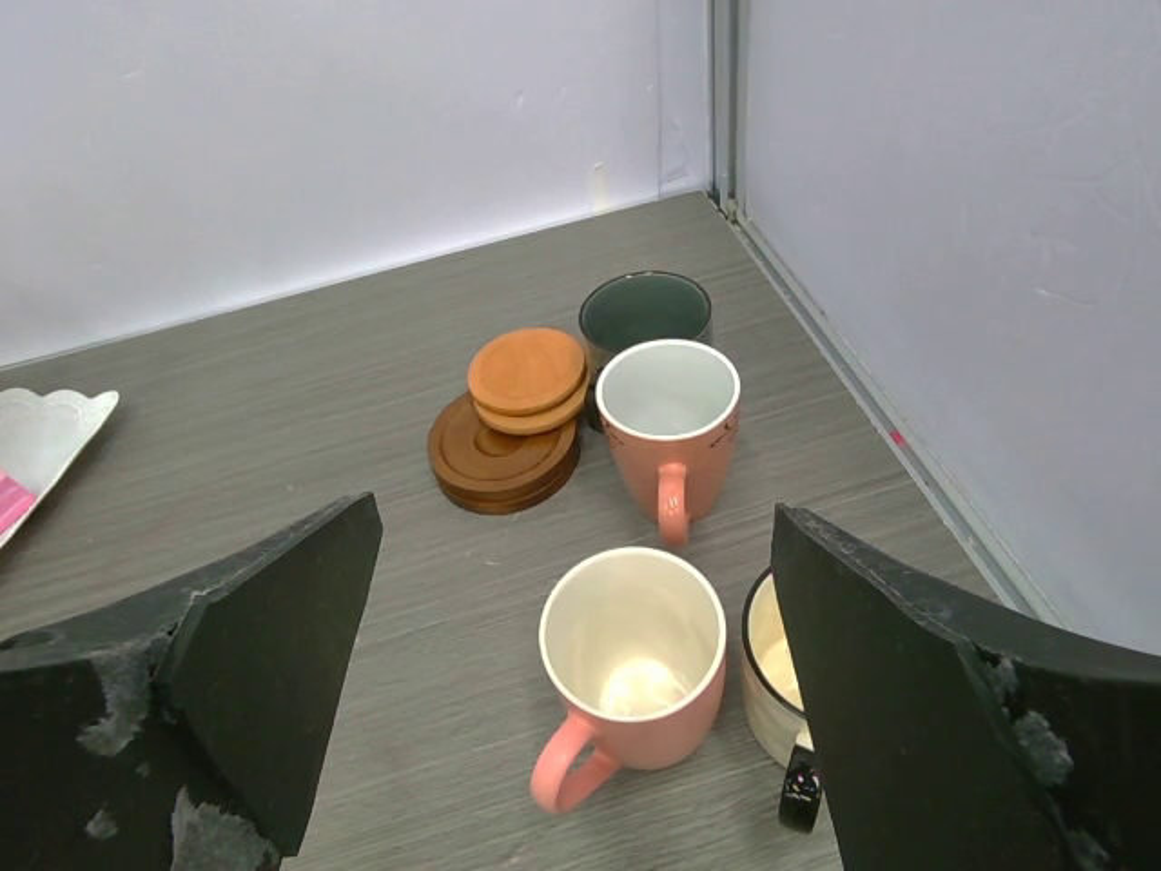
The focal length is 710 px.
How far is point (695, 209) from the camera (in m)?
0.727
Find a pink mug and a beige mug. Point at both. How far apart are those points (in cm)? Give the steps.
Pink mug: at (635, 621), depth ≈ 36.1 cm
Beige mug: at (771, 697), depth ≈ 30.9 cm
Gap across the image ≈ 5.9 cm
Depth gap = 36.1 - 30.9 = 5.2 cm
Straight-line distance = √(gap across the image² + depth gap²) = √(5.9² + 5.2²) = 7.9 cm
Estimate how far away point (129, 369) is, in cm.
67.2
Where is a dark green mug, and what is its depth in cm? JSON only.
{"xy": [639, 307], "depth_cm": 50.9}
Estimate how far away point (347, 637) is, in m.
0.133
